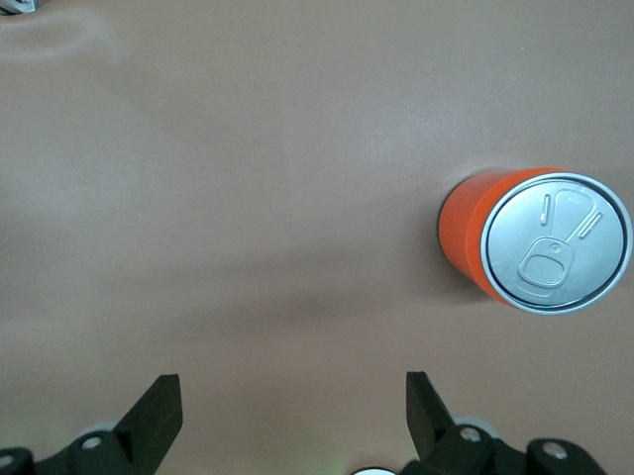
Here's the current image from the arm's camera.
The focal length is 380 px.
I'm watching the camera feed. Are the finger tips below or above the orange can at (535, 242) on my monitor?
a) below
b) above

a

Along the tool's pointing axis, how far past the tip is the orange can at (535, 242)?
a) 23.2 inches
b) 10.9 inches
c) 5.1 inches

b

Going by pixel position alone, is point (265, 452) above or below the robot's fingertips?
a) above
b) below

b

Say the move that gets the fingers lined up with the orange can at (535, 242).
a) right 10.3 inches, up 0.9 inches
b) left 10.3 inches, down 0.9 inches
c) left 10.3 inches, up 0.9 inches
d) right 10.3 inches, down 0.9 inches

a

